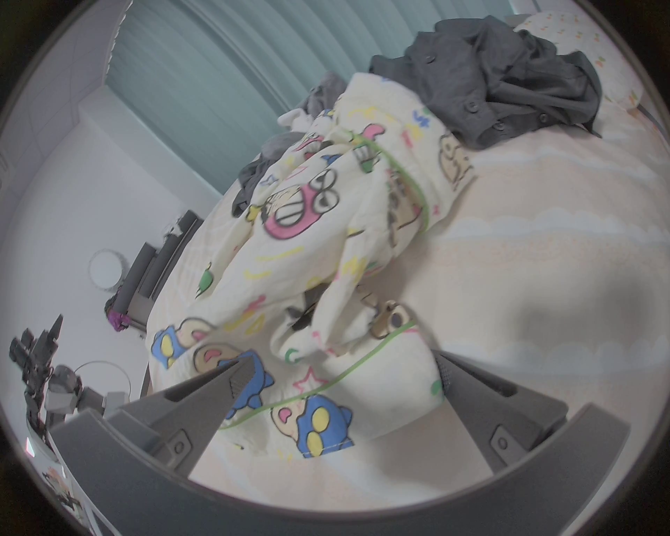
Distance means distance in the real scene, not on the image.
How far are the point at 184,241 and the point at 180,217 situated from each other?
32.7 centimetres

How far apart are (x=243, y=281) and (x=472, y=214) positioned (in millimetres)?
135

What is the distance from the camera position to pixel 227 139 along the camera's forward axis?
4.529 feet

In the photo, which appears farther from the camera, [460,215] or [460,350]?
[460,215]

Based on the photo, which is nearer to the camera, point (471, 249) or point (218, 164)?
point (471, 249)

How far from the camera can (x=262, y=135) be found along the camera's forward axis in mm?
1294

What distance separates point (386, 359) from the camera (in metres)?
0.081

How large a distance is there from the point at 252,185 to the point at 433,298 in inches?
12.34

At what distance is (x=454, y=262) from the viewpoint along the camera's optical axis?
0.087 metres

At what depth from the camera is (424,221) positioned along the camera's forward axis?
3.93 inches

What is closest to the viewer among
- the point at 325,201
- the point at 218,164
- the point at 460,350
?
the point at 460,350

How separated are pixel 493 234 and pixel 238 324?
143mm

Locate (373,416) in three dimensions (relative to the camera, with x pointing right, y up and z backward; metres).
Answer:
(0.019, -0.074, -0.073)

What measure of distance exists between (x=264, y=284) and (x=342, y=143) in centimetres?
17.0

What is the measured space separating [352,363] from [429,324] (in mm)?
46

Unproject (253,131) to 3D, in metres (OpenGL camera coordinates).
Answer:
(-0.716, 1.199, -1.269)

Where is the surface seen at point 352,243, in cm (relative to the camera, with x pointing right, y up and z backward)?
(0.8, 1.1, -8.2)

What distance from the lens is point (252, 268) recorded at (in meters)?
0.083

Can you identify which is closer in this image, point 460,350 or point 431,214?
point 460,350

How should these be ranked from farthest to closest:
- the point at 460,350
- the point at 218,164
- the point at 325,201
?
the point at 218,164 → the point at 325,201 → the point at 460,350

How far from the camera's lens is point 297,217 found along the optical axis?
9.1 cm

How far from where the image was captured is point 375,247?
0.270 feet

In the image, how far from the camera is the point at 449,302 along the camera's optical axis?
0.080m
